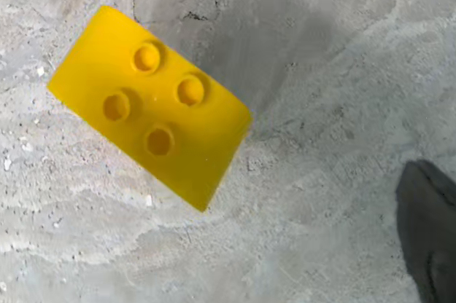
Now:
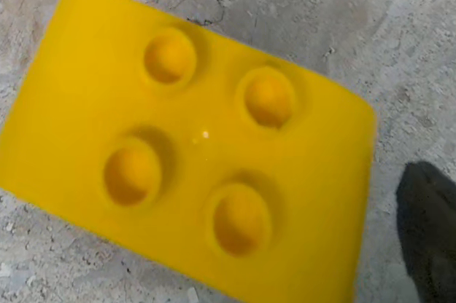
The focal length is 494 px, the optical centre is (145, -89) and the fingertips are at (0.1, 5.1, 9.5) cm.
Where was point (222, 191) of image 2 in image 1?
[156, 126]
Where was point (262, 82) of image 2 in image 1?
[188, 83]
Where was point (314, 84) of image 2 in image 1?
[218, 92]
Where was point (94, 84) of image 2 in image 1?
[105, 61]
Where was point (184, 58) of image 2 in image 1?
[154, 60]
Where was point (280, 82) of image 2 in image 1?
[198, 85]
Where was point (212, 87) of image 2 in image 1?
[164, 78]
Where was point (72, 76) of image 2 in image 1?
[91, 60]
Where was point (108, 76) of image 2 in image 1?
[113, 59]
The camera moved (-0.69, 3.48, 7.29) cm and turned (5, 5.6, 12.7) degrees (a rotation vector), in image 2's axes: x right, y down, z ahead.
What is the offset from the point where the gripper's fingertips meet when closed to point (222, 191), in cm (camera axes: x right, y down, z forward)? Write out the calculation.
Match in image 1: (156, 126)
Lens distortion: small, but non-square pixels can throw off triangulation
Estimated depth ~ 7.0 cm
Right of the camera ~ 1.1 cm
Down from the camera ~ 3.7 cm
Offset = (right, down, depth) - fingertips = (1.1, 3.7, 7.0) - (0.1, 5.1, 9.5) = (1.0, -1.4, -2.5) cm
Would the fingertips close on that exact spot? no
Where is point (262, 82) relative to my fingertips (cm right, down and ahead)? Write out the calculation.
Match in image 1: (188, 83)
Lens distortion: small
Without the rotation = (188, 83) rotated by (-5, -5.6, -12.7) degrees = (183, 122)
Disparity in x = 183 - 262 = -79 px
Pixels from centre = 183 - 145 = 38 px
Depth = (focal length * move right - pixels from centre * move ahead) / disparity = (494 * (-0.69) - 38 * 7.29) / (-79) = (-340.86 - 277.02) / (-79) = -617.88 / (-79) = 7.8 cm
Right of the camera ~ 1.8 cm
Down from the camera ~ 2.5 cm
Offset = (right, down, depth) - fingertips = (1.8, 2.5, 7.8) - (0.1, 5.1, 9.5) = (1.7, -2.6, -1.7) cm
Would the fingertips close on that exact spot? no
